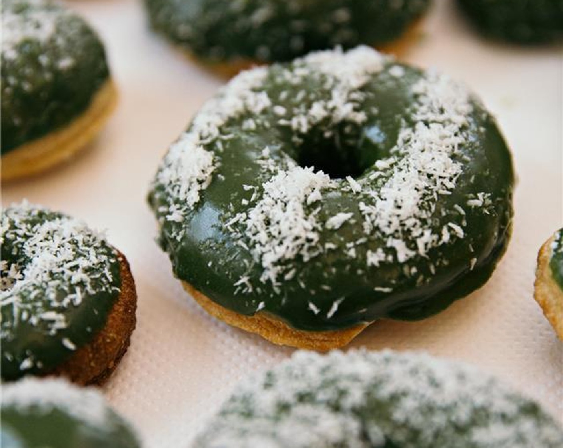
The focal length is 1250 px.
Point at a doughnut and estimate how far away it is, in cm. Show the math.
Pixel: (334, 198)
Edge pixels: (160, 224), (512, 170)
Span in pixels = sqrt((512 - 160)^2 + (224 - 170)^2) = 356 px
Physical span: about 8.2 cm
Depth = focal length * physical span / span in pixels = 1250 * 8.2 / 356 = 28.8 cm
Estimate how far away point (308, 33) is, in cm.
35.3
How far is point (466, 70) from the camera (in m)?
0.373
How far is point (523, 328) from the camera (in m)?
0.291
